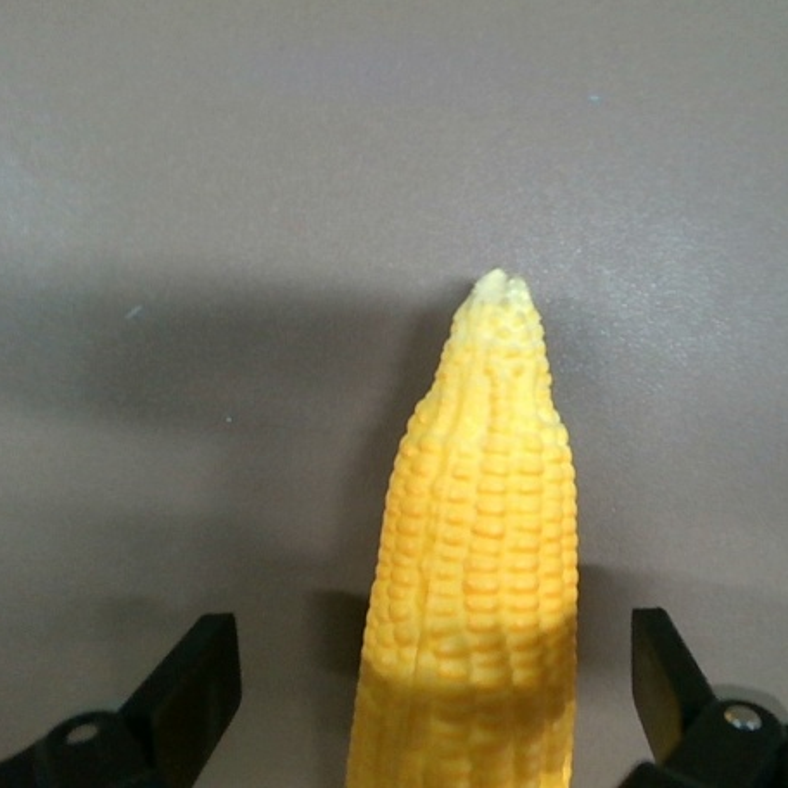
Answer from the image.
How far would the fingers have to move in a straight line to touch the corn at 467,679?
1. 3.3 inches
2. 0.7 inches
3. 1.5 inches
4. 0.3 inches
3
